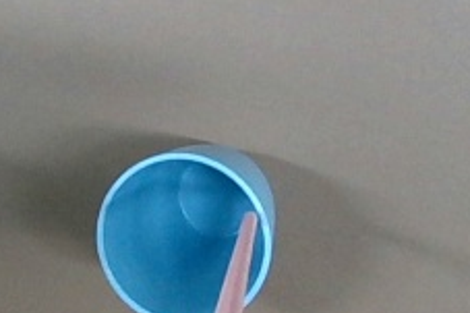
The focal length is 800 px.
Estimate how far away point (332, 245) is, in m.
0.45
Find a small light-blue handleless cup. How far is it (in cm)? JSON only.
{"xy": [166, 224], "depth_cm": 43.0}
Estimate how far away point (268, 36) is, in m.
0.45
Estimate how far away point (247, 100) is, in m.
0.45
